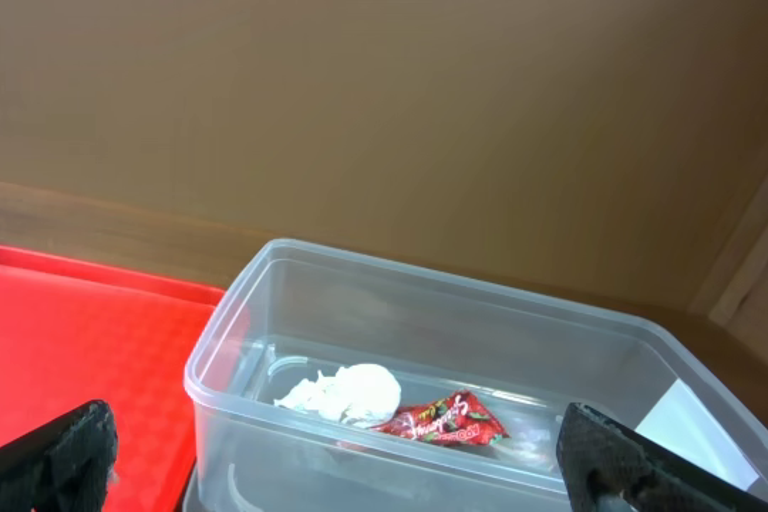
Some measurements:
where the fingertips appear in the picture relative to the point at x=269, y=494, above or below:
above
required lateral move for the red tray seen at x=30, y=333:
left
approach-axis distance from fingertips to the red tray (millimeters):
230
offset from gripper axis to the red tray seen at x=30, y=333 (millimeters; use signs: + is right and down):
-245, 137
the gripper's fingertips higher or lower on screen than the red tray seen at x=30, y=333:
lower
